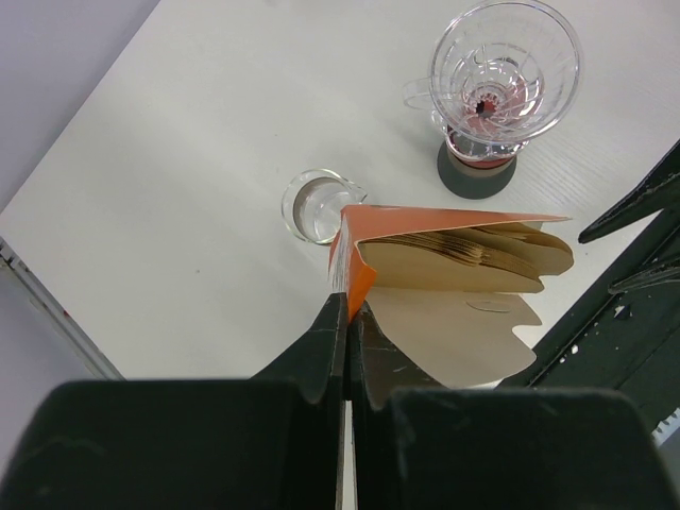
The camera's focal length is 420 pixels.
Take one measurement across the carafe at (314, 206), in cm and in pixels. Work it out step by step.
Actual size ≈ 7.4 cm
Edge pixels: (293, 234), (339, 175)
Size in the image = √((339 - 293)² + (234 - 175)²) = 75 px
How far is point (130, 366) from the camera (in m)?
0.587
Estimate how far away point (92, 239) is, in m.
0.612
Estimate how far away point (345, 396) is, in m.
0.098
